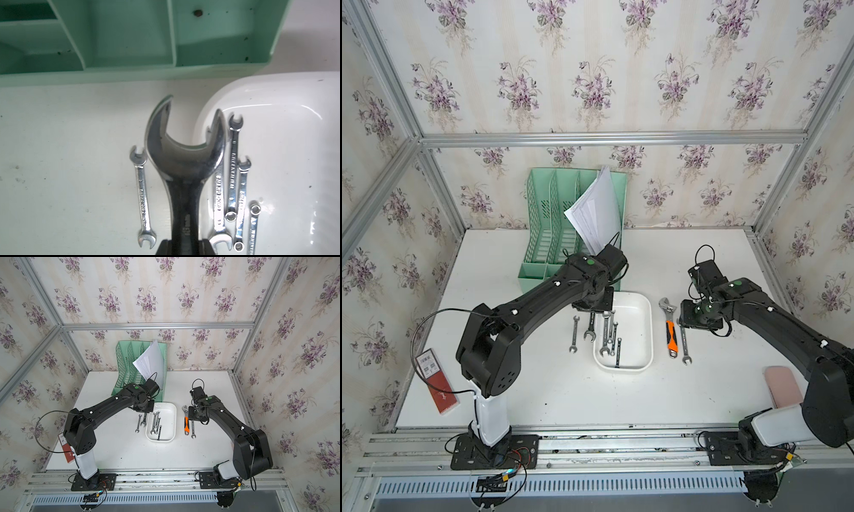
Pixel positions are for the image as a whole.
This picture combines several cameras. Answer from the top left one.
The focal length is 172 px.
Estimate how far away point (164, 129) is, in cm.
8.2
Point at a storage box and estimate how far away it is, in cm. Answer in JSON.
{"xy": [316, 85], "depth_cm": 13.5}
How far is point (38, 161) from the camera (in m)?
0.21
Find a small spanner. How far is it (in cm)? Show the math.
Location: (142, 198)
Edge pixels: (138, 152), (147, 240)
Apparent size = sqrt((147 - 138)^2 + (240 - 152)^2) = 88 px
True size ≈ 10.8 cm
Depth = focal length * true size / apparent size = 172 * 10.8 / 88 = 21.1 cm
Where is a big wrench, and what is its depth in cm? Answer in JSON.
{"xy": [184, 157], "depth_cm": 8.2}
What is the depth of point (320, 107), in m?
0.19
